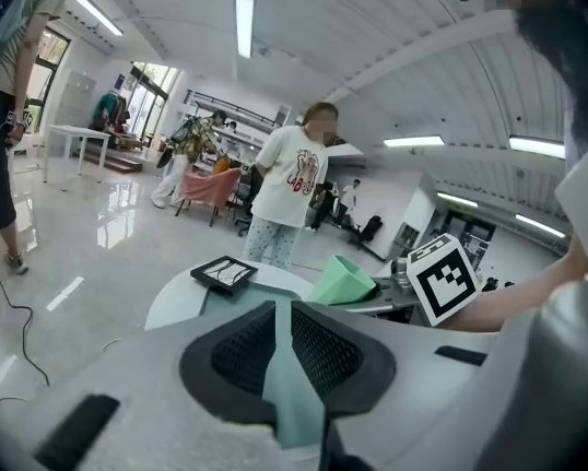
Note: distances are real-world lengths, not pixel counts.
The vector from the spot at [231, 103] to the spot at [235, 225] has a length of 11.5 feet.
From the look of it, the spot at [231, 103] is 11.1 feet from the camera.
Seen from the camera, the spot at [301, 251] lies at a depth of 9.2 feet.
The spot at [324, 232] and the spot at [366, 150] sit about 8.8 feet from each other.
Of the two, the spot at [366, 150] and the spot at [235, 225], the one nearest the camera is the spot at [235, 225].
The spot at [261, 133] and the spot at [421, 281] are 13.5 feet apart.
